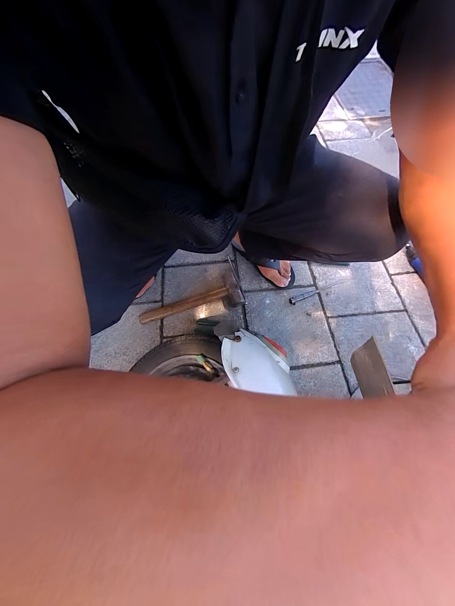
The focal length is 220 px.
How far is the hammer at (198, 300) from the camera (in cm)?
69.7
